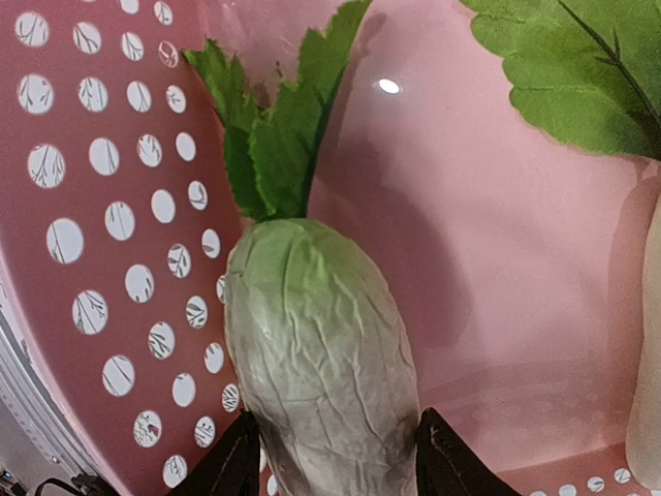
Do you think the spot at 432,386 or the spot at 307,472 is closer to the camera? The spot at 307,472, it seems.
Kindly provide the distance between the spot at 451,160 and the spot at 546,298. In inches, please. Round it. I get 2 in.
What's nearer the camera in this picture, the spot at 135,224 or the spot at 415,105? It looks like the spot at 135,224 is nearer.
